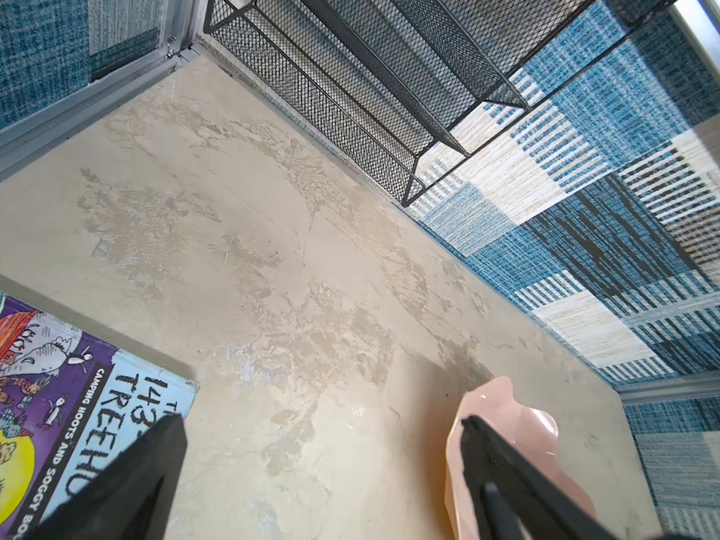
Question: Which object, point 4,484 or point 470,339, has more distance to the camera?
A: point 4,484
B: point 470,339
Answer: B: point 470,339

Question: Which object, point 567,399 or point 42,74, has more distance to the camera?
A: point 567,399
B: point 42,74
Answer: A: point 567,399

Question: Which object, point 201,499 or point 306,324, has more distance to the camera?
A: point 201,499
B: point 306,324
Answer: B: point 306,324

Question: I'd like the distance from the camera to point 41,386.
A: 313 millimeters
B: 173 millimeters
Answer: B: 173 millimeters

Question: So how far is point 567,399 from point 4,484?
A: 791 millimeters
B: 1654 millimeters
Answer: A: 791 millimeters

